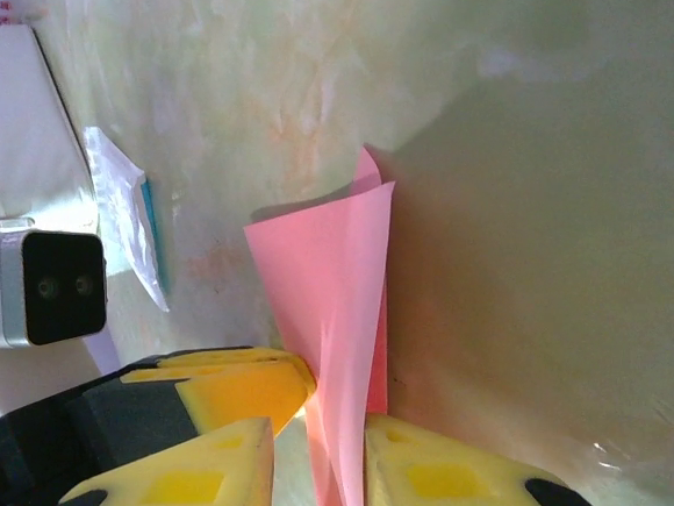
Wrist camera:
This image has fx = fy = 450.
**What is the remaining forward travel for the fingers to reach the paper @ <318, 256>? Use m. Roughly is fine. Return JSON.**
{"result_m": 0.06}

